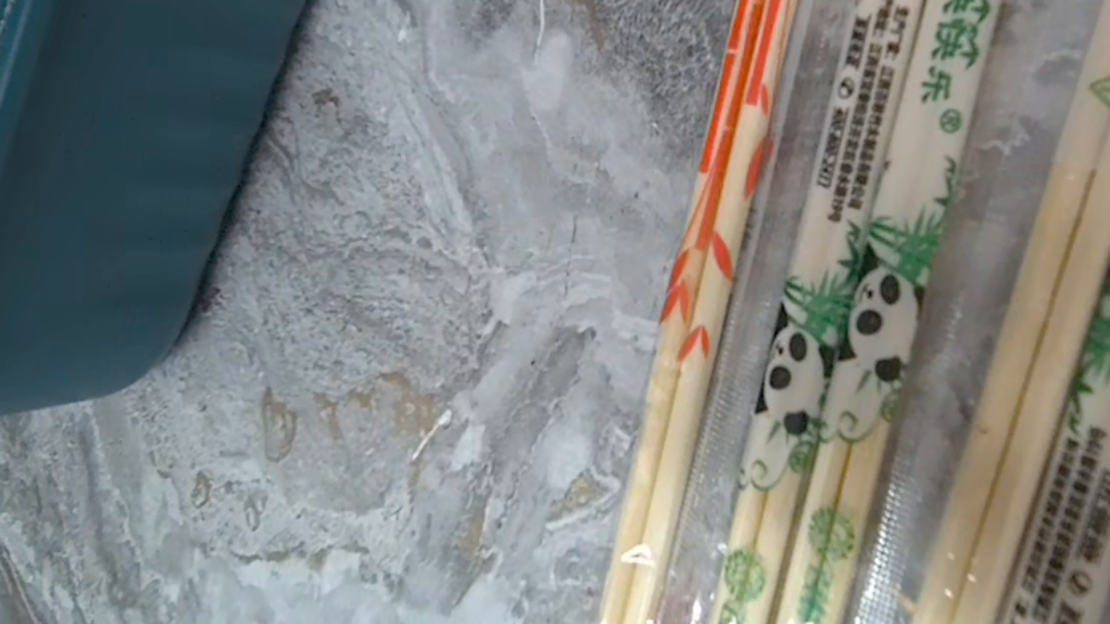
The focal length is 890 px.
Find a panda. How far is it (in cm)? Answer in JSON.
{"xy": [796, 367], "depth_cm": 14.9}
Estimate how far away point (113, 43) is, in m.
0.18
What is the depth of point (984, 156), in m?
0.14
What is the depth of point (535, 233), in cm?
18.3
